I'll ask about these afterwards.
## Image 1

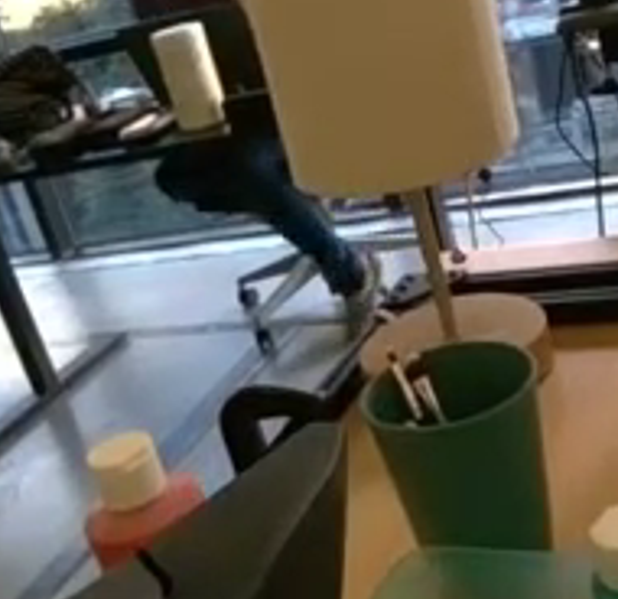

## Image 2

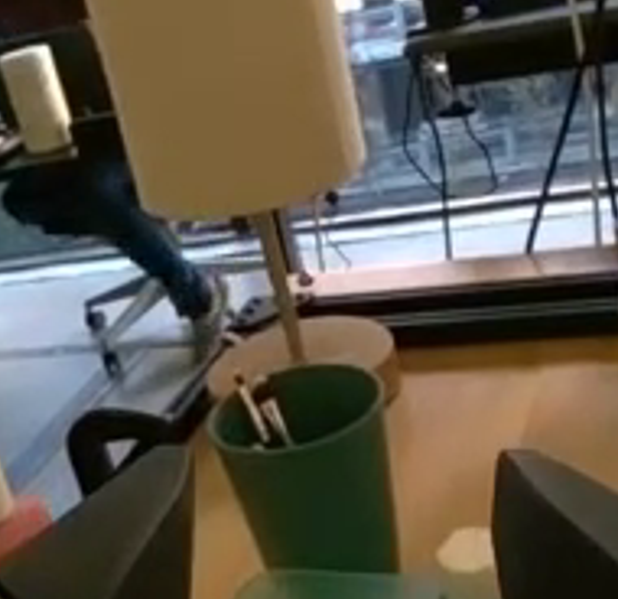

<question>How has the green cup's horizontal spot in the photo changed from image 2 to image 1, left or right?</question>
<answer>right</answer>
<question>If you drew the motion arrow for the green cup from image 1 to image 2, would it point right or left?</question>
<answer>left</answer>
